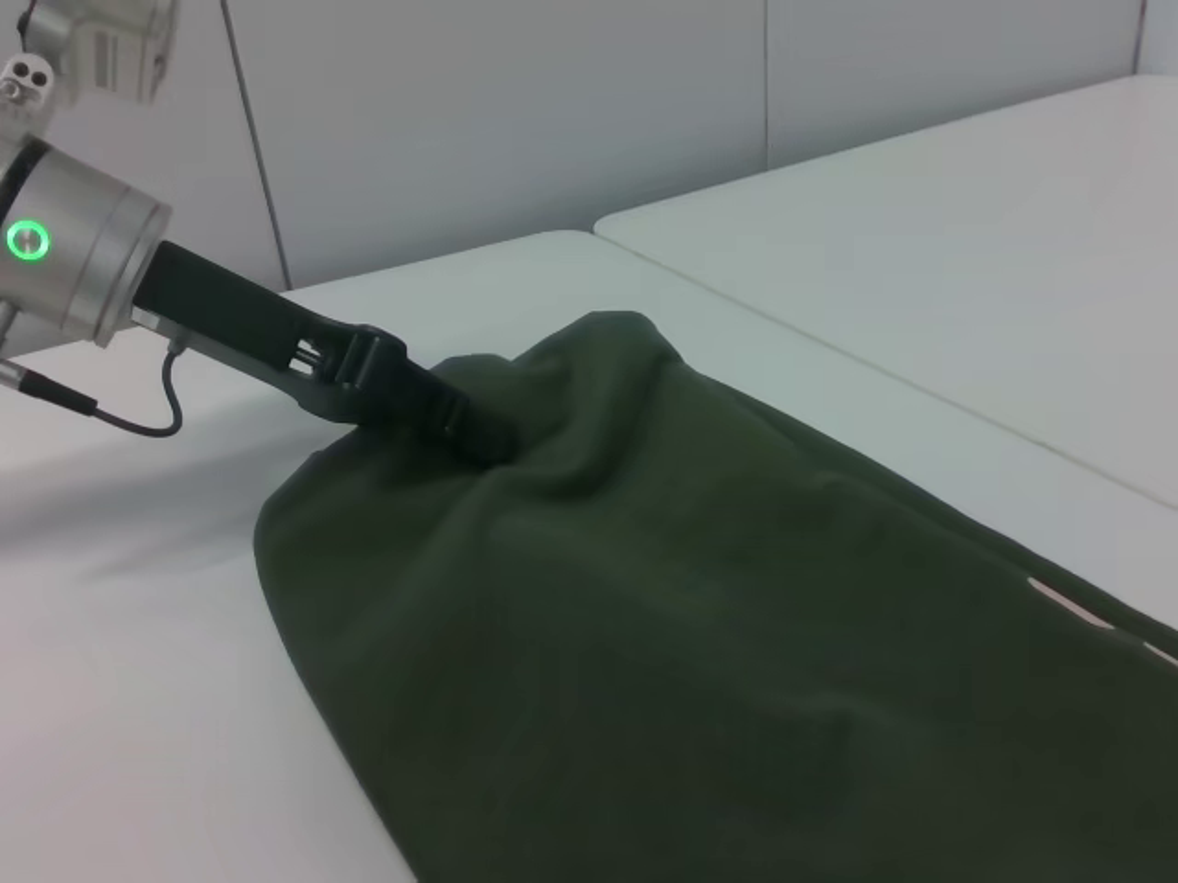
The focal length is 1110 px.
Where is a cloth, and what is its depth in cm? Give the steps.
Location: (685, 644)
Edges: (267, 598), (1112, 598)
Size in the image = 1112 − 267 = 845 px
Real size ≈ 29.5 cm
Depth = focal length × real size ÷ size in the image = 1110 × 29.5 ÷ 845 = 38.8 cm
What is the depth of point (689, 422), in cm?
48.6
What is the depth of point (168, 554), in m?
0.458
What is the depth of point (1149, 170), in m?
0.780
